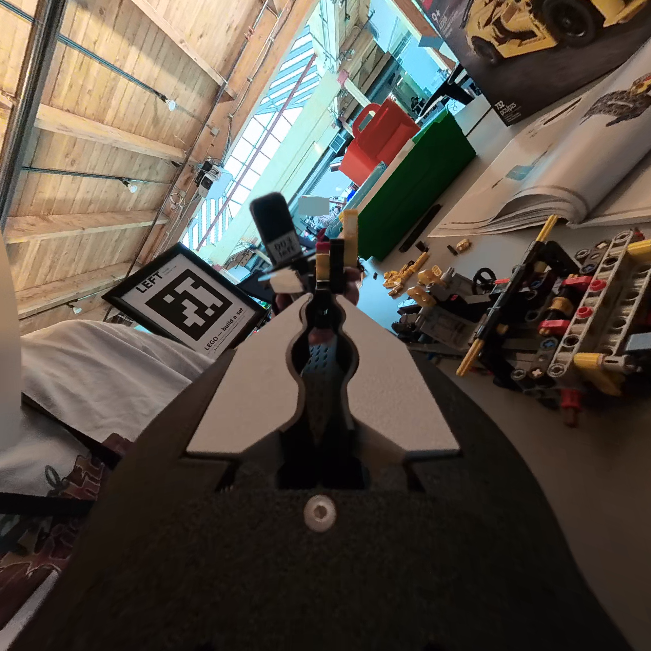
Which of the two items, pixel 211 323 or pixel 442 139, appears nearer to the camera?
pixel 442 139

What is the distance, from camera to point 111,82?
2.890 meters

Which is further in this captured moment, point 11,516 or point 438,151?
point 438,151

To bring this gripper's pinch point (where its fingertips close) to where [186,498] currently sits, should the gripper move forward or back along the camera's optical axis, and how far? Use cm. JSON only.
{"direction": "back", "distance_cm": 9.7}

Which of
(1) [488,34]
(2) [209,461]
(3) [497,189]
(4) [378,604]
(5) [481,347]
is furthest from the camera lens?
(1) [488,34]

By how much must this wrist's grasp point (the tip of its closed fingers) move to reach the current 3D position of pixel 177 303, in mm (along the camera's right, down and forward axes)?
(-381, -40, 553)

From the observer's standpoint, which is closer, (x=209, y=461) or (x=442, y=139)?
(x=209, y=461)

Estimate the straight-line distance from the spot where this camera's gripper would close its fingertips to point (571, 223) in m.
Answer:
0.196

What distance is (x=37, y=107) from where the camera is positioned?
209.1 cm

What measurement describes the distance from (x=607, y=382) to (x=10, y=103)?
3.598m

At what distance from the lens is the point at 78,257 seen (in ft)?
13.028

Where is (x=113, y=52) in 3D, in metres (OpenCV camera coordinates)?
(-2.109, -2.709, 2.712)

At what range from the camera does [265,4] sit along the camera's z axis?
3.566 metres

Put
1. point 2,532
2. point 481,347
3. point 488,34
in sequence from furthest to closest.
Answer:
point 488,34, point 2,532, point 481,347

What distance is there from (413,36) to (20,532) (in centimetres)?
684.7

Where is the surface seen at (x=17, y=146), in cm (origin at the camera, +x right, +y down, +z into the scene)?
(-242.8, -140.6, 215.1)

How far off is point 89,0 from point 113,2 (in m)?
0.242

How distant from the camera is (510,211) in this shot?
0.837ft

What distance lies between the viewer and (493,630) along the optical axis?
3.8 centimetres

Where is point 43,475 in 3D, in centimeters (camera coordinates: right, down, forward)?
(-24.8, 13.2, 24.0)

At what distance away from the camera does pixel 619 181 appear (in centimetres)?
18.8

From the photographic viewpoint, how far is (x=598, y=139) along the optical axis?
186 millimetres

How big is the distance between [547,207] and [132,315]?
0.763 m

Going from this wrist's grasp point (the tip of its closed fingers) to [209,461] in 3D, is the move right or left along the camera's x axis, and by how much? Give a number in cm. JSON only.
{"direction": "left", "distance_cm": 2.6}

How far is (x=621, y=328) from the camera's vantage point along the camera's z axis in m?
0.117

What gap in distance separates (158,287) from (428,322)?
71.0 cm

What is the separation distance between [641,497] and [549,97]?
19.85 inches
